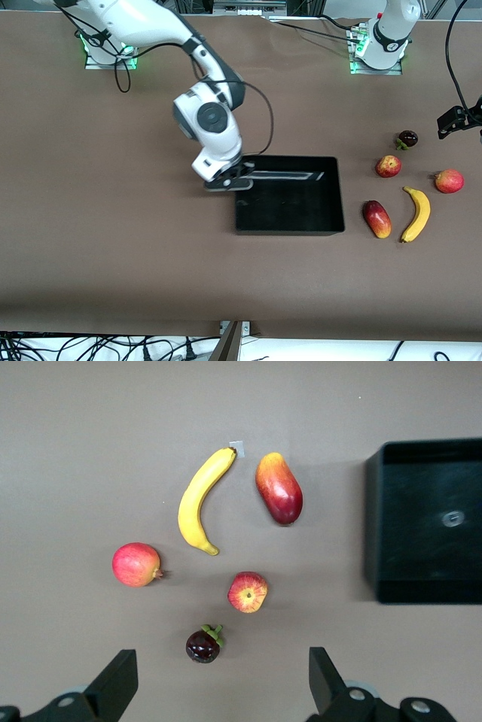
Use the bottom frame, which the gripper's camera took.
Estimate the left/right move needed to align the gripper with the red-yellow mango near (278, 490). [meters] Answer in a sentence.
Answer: The lateral shift required before the jaws line up with the red-yellow mango near (278, 490) is 0.067 m to the right.
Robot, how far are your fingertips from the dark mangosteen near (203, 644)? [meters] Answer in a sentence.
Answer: The Euclidean distance from the gripper fingertips to the dark mangosteen near (203, 644) is 0.373 m.
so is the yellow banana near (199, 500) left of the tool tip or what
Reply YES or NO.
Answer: YES.
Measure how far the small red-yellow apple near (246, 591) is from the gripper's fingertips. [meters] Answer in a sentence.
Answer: The gap from the gripper tips to the small red-yellow apple near (246, 591) is around 0.325 m.
